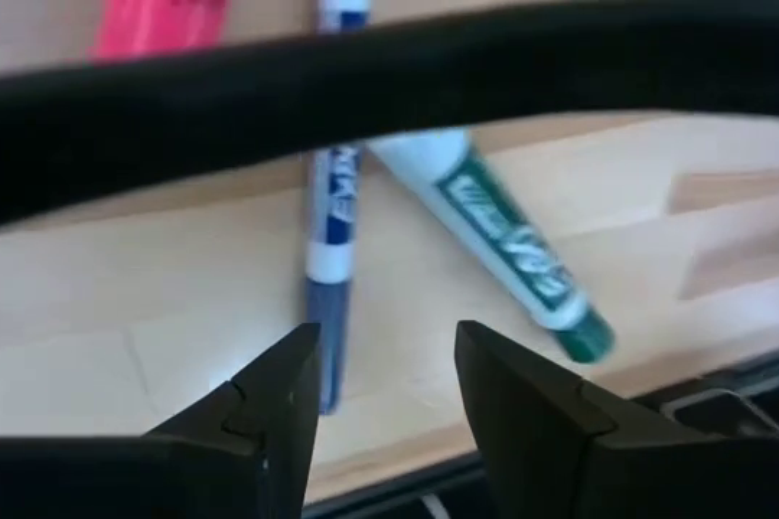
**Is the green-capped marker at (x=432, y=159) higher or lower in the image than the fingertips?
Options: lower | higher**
higher

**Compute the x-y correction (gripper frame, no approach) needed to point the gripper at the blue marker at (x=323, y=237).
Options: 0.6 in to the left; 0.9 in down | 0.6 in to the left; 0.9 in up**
0.6 in to the left; 0.9 in up

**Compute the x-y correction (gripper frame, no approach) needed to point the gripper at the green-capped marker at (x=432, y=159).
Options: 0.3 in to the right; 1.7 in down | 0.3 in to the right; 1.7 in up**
0.3 in to the right; 1.7 in up

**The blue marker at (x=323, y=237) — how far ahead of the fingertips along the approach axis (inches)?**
0.3 in

